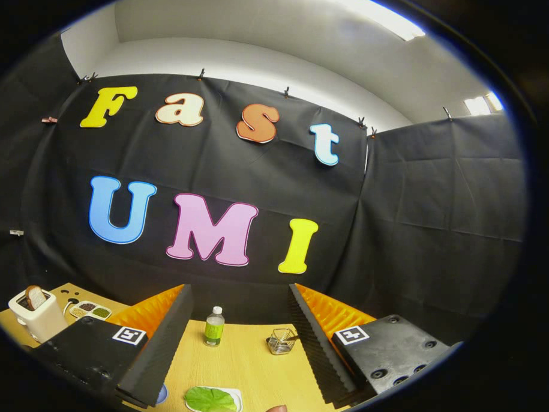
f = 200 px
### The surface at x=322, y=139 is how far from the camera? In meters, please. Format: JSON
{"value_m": 0.945}

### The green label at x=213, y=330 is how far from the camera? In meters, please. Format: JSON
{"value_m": 0.483}

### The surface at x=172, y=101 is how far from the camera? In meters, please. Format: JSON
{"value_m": 0.715}

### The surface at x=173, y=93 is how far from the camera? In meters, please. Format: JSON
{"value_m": 0.717}

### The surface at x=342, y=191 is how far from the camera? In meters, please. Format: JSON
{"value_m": 0.977}

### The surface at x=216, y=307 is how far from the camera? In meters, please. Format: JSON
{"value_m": 0.524}

